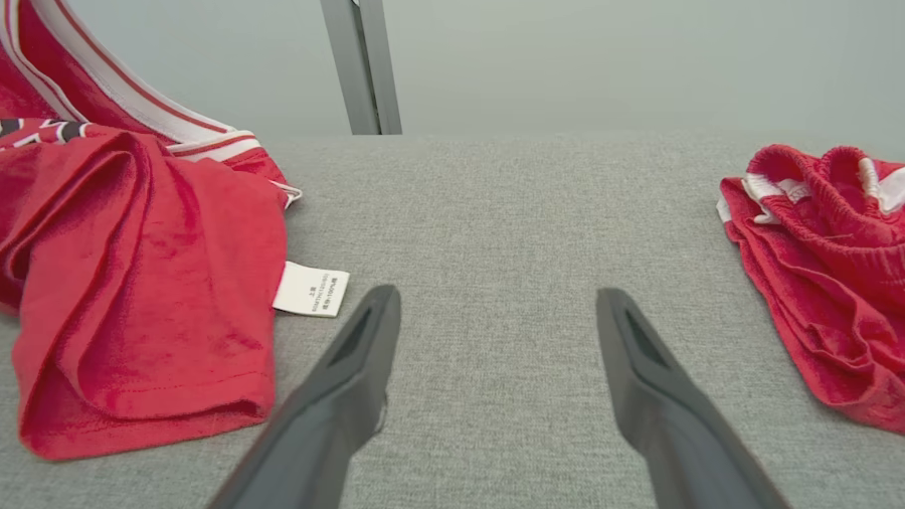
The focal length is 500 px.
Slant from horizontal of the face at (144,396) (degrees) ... 16
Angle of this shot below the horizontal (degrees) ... 39
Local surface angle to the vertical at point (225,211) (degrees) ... 56
